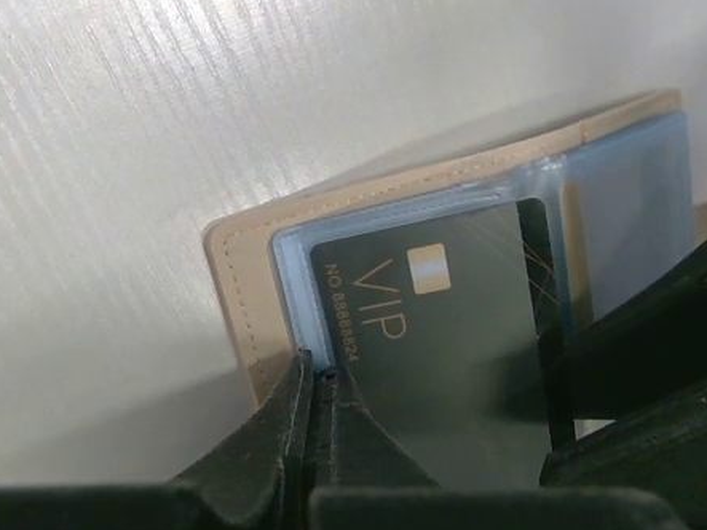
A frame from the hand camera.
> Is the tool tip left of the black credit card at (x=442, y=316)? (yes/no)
yes
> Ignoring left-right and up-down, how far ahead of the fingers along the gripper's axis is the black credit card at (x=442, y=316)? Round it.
Only counting the approach direction, the black credit card at (x=442, y=316) is forward of the fingertip plane by 1 cm.
